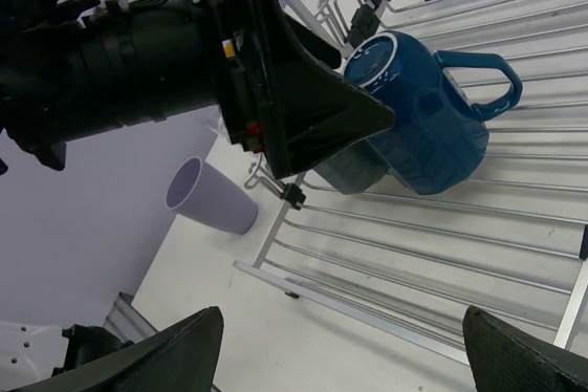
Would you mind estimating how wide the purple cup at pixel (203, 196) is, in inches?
2.7 in

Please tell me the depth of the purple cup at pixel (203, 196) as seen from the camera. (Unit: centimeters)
51.3 cm

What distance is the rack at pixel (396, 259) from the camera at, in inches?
15.8 in

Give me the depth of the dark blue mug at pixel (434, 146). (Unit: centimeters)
29.5 cm

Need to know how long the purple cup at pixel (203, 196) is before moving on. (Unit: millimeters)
122 mm

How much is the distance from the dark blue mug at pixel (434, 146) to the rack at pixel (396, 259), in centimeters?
13.4 cm

